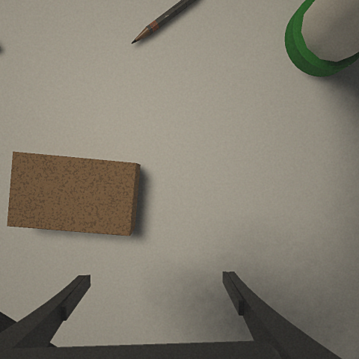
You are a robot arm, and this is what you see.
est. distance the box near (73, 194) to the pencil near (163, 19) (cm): 21.9
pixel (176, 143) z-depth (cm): 25.4
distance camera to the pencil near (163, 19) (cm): 24.1
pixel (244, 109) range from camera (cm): 25.9
